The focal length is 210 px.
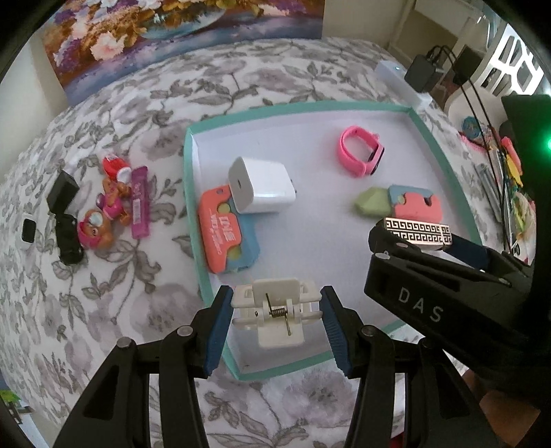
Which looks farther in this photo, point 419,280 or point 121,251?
point 121,251

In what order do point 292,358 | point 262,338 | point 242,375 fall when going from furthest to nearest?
point 292,358 > point 242,375 > point 262,338

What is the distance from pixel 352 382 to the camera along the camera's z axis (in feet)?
0.494

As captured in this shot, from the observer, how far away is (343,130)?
218mm

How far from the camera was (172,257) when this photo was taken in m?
0.176

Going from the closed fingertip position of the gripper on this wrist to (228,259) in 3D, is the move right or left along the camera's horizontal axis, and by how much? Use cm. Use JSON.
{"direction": "left", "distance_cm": 3.4}

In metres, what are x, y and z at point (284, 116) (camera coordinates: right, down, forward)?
(0.011, -0.130, 0.203)

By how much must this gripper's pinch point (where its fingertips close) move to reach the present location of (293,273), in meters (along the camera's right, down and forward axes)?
(0.016, -0.004, 0.044)

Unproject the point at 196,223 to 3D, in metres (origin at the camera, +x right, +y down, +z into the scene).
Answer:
(-0.063, -0.010, 0.163)

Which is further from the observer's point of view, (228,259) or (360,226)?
(360,226)

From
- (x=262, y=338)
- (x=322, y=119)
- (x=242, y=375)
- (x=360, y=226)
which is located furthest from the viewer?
(x=322, y=119)

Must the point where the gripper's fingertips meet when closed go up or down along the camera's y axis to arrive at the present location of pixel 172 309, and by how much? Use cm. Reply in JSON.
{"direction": "down", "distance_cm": 3.0}

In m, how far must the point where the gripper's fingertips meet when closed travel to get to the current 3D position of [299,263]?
0.052

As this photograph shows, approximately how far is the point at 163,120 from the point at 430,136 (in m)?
0.350

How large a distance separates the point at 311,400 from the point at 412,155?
299mm

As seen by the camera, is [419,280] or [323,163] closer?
[419,280]

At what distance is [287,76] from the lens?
9.74 inches

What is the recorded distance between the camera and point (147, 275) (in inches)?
6.71

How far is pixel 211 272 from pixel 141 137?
203mm

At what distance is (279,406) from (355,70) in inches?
18.88

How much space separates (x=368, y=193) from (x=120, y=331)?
27.7 centimetres

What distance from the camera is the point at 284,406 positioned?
14.3cm

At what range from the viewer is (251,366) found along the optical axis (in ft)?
0.502

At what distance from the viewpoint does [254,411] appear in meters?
0.141

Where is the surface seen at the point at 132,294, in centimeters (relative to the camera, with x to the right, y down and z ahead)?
(-13.6, 5.6, 16.5)

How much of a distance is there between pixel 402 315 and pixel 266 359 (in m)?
0.124

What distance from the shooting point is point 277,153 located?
204 millimetres
